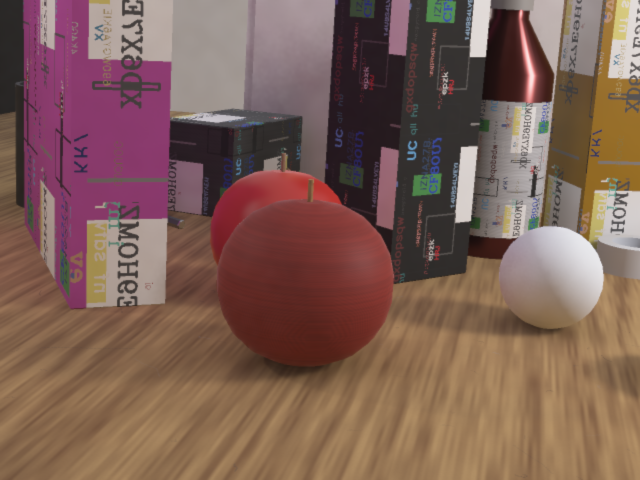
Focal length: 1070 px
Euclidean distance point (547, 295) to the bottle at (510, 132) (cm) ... 19
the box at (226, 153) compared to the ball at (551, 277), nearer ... ball
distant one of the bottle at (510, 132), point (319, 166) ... point (319, 166)
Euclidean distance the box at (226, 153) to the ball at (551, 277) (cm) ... 32
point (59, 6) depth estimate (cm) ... 56
